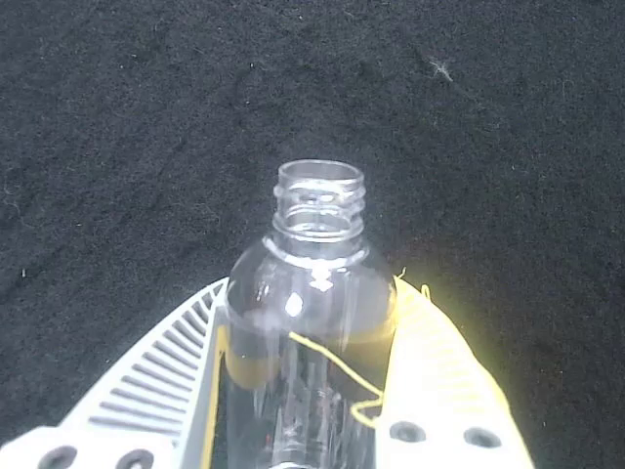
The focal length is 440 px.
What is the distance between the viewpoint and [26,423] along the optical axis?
15.1cm

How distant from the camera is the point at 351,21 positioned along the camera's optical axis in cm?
22.4

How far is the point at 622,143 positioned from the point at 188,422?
25.1 centimetres

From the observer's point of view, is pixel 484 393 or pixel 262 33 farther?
pixel 262 33

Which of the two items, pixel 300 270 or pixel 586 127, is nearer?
pixel 300 270

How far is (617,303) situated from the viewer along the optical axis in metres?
0.20

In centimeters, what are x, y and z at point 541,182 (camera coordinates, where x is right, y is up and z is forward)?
(11.5, 2.2, 21.4)

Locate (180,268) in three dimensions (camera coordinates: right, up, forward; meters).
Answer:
(-0.047, -0.015, 0.174)

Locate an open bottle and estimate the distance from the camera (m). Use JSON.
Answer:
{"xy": [318, 210], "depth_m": 0.107}

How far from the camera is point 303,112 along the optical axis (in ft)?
0.67

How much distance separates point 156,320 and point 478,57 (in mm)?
201

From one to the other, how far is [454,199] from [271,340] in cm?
13.3

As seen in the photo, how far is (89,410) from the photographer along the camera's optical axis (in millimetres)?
81

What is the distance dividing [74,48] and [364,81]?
13.1 centimetres

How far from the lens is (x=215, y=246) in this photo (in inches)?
7.04

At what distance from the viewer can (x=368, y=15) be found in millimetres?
228

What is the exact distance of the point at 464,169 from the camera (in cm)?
20.9

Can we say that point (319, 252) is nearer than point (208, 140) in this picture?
Yes
